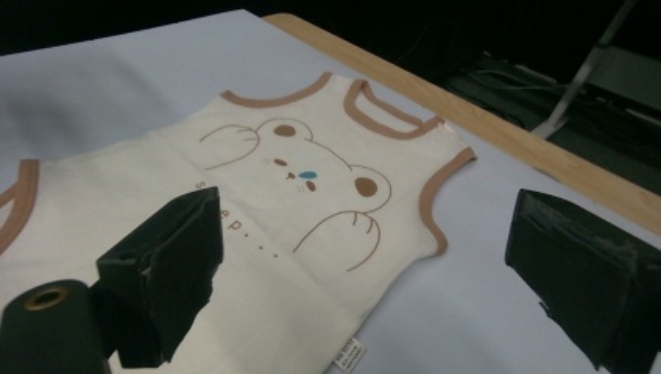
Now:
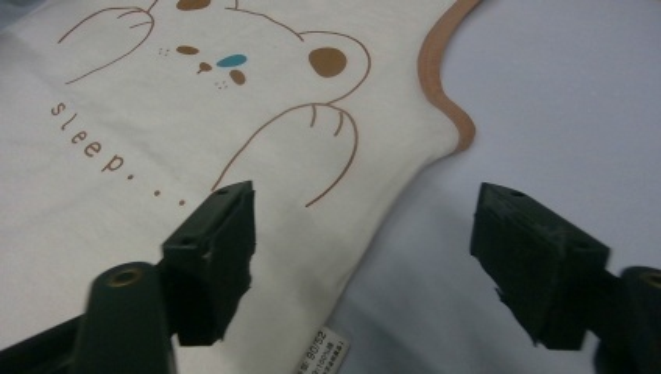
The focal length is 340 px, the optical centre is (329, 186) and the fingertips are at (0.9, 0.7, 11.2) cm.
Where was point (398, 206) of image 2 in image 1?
[399, 280]
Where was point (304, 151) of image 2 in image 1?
[348, 239]
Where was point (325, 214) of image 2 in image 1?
[357, 276]
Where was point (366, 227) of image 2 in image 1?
[380, 288]
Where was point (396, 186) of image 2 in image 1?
[399, 268]
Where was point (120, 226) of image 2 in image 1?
[240, 263]
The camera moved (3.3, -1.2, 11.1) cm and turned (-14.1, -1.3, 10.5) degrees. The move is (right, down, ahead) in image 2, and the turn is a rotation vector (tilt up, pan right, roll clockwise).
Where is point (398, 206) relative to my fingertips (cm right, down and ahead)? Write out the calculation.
Match in image 1: (399, 280)
Lens distortion: small
Corrected for the turn = (399, 280) rotated by (14.1, 1.3, -10.5) degrees = (413, 180)
Parallax in y = 180 - 206 = -26 px
Pixels from centre = 180 - 186 = -6 px
Depth = (focal length * move down - pixels from centre * move ahead) / parallax = (340 * (-1.2) - (-6) * 11.1) / (-26) = (-408 - (-66.6)) / (-26) = -341.4 / (-26) = 13.1 cm
Right of the camera = (x - centre x) * depth / focal length = (398 - 329) * 13.1 / 340 = 2.7 cm
Down from the camera = (y - centre y) * depth / focal length = (206 - 186) * 13.1 / 340 = 0.8 cm
Offset = (right, down, depth) - fingertips = (2.7, 0.8, 13.1) - (0.9, 0.7, 11.2) = (1.8, 0.1, 1.9) cm
Between the fingers? no
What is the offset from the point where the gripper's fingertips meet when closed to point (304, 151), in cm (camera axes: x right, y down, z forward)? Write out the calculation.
Match in image 1: (348, 239)
Lens distortion: small
Corrected for the turn = (348, 239) rotated by (14.1, 1.3, -10.5) degrees = (357, 150)
Parallax in x = 357 - 304 = 53 px
Pixels from centre = 357 - 329 = 28 px
Depth = (focal length * move right - pixels from centre * move ahead) / parallax = (340 * 3.3 - 28 * 11.1) / 53 = (1122 - 310.8) / 53 = 811.2 / 53 = 15.3 cm
Right of the camera = (x - centre x) * depth / focal length = (304 - 329) * 15.3 / 340 = -1.1 cm
Down from the camera = (y - centre y) * depth / focal length = (151 - 186) * 15.3 / 340 = -1.6 cm
Offset = (right, down, depth) - fingertips = (-1.1, -1.6, 15.3) - (0.9, 0.7, 11.2) = (-2.0, -2.3, 4.1) cm
Between the fingers? no
